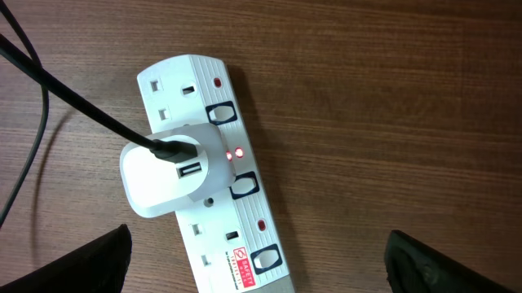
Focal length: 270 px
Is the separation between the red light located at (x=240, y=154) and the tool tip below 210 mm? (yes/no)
yes

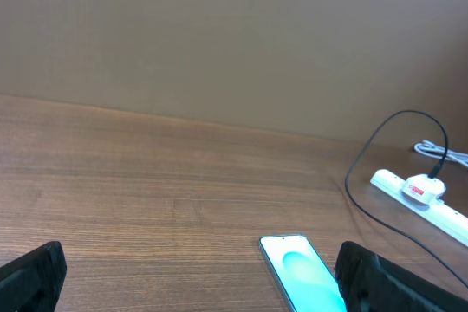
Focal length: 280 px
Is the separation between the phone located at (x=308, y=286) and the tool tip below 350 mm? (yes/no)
yes

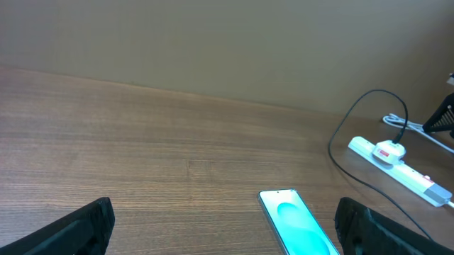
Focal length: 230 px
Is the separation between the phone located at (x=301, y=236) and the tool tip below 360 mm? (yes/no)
yes

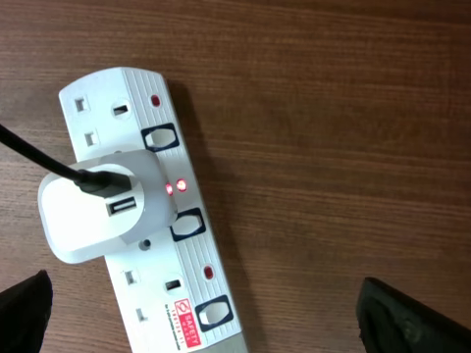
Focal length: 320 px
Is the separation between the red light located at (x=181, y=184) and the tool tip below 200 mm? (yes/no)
yes

